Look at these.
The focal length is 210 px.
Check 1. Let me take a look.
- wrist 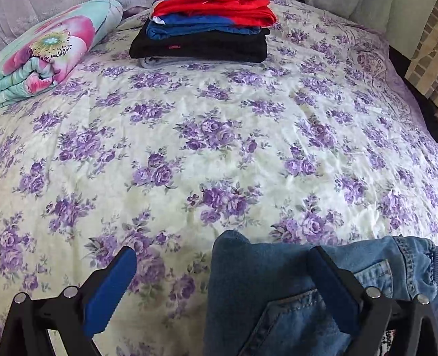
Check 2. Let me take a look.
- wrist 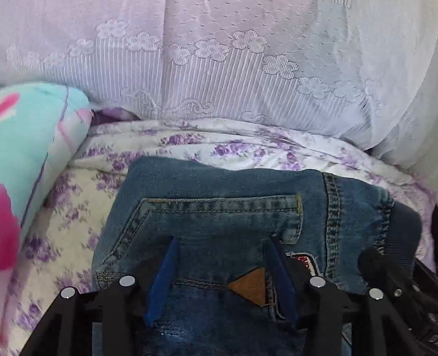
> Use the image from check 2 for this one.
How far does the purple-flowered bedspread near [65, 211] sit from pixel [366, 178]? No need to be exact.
56 cm
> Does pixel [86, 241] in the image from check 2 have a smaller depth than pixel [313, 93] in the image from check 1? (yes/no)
yes
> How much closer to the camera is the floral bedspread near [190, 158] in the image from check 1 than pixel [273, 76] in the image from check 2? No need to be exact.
7 cm
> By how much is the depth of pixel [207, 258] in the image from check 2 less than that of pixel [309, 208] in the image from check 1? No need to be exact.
8 cm
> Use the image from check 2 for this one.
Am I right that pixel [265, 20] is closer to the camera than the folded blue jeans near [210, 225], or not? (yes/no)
no
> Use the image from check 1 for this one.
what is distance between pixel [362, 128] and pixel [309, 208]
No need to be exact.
25 cm
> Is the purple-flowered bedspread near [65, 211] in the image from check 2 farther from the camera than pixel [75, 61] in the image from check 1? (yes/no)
no
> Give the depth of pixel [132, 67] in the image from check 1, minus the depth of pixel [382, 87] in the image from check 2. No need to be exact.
8 cm
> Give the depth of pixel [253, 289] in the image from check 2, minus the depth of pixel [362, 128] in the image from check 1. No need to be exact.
-21 cm
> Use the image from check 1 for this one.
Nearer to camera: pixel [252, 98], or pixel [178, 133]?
pixel [178, 133]
